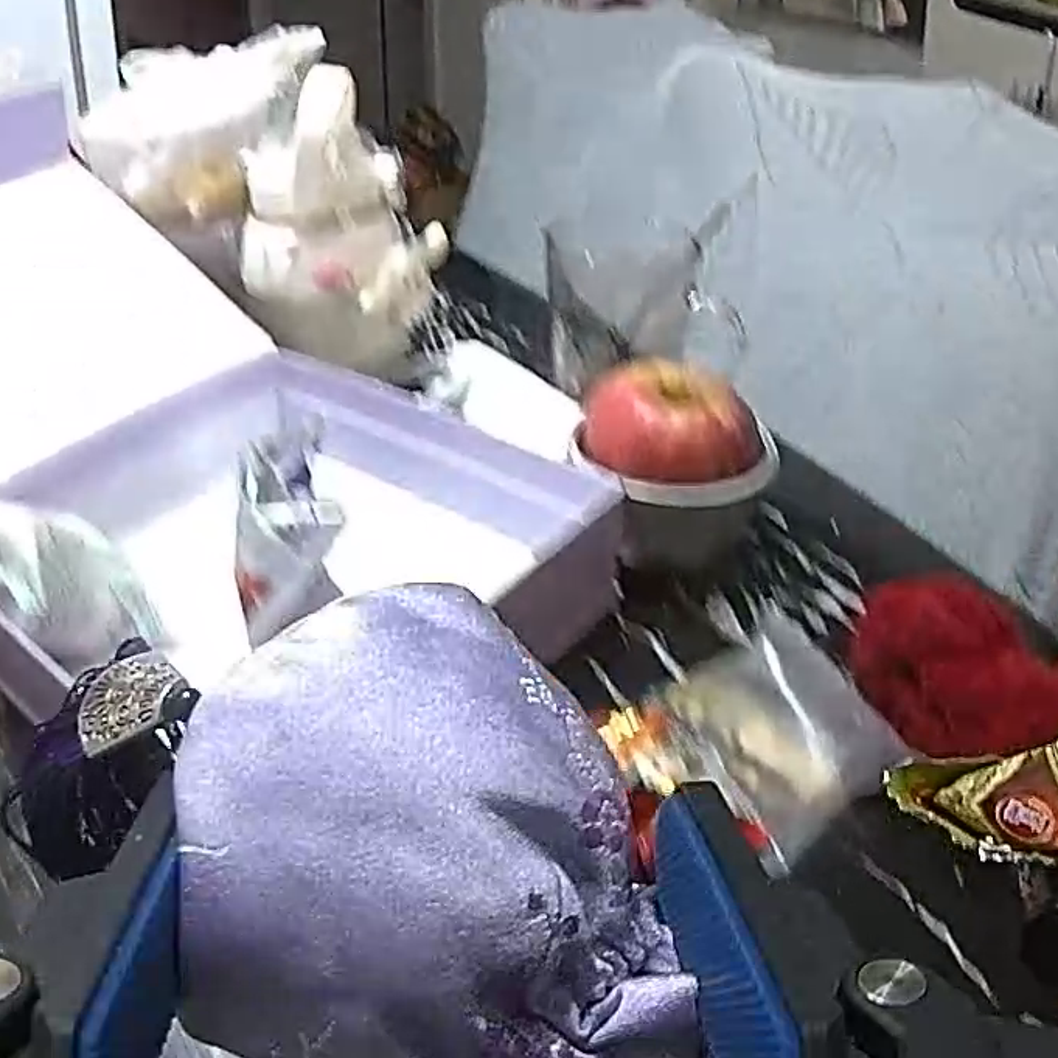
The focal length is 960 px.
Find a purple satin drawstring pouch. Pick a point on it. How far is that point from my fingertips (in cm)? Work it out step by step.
Where the fingertips would meet: at (424, 795), depth ≈ 13.1 cm
Purple satin drawstring pouch: at (418, 915), depth ≈ 9.3 cm
Ahead = object depth − fingertip depth = 9.3 − 13.1 = -3.8 cm
Right of the fingertips ≈ -0.1 cm
Down from the fingertips ≈ 0.3 cm
Distance = √(ahead² + right² + down²) = √((-3.8)² + (-0.1)² + 0.3²) = 3.8 cm
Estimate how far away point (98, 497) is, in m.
0.45
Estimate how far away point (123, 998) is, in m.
0.08
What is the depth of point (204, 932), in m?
0.10
